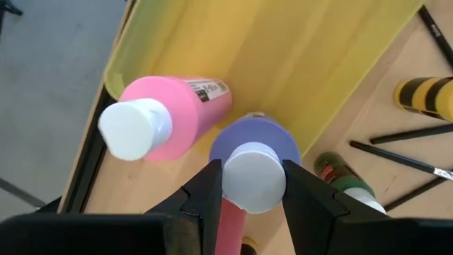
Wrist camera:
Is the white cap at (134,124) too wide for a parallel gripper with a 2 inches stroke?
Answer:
no
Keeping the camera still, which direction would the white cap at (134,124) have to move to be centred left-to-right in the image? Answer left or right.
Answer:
right
